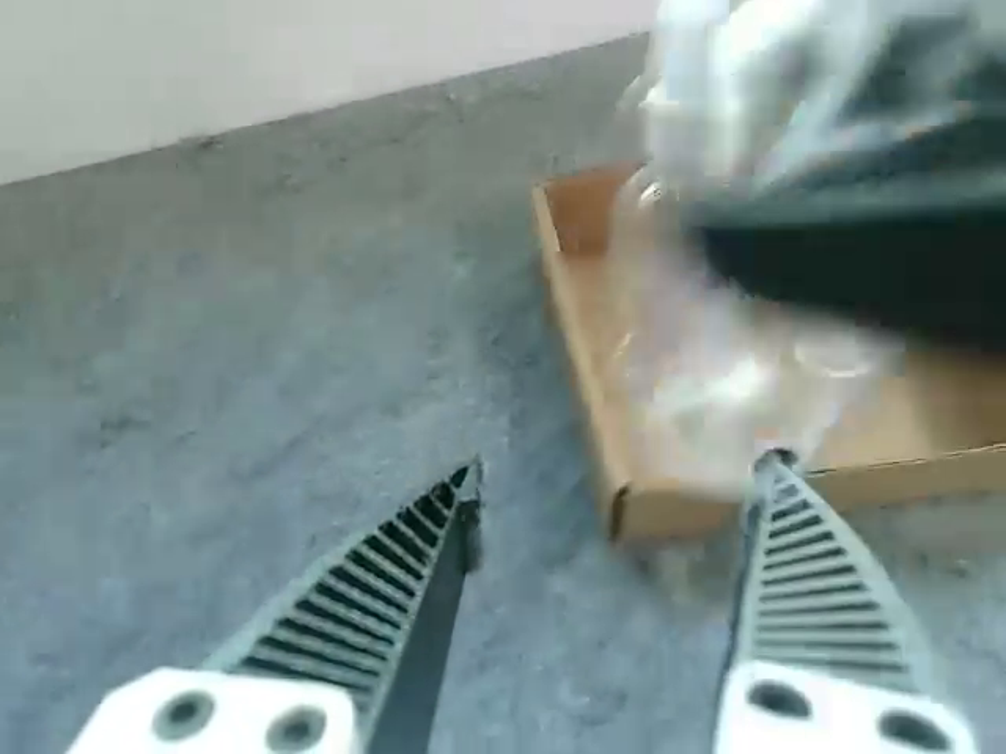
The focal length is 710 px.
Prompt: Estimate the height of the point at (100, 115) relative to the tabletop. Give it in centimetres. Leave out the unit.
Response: 1.6

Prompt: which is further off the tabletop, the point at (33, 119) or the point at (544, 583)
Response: point at (33, 119)

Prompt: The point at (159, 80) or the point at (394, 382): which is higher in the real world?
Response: point at (159, 80)

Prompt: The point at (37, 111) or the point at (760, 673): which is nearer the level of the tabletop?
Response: point at (37, 111)

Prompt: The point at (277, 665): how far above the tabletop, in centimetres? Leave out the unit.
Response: 14.6

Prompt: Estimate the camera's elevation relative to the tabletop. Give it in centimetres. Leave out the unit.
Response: 23.4

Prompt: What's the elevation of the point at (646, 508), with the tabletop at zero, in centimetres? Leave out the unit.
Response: 2.4

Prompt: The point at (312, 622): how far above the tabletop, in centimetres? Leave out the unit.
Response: 14.3

